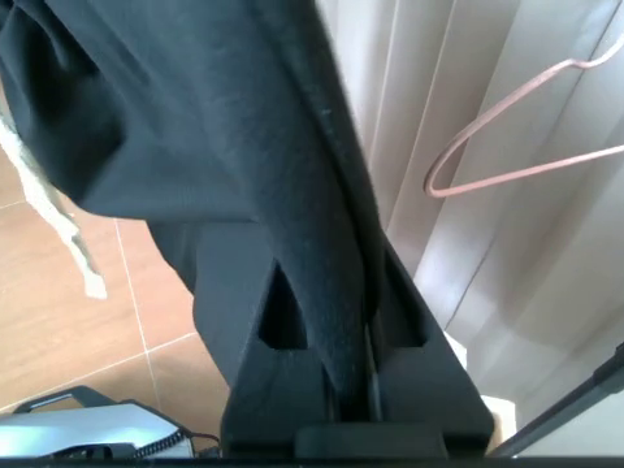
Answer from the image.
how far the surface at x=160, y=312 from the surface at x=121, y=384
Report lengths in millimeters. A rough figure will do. about 240 millimetres
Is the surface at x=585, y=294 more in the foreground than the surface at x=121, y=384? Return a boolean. true
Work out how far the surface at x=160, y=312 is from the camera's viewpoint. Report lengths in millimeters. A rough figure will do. about 1299 millimetres
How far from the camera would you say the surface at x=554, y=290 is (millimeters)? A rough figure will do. about 806 millimetres
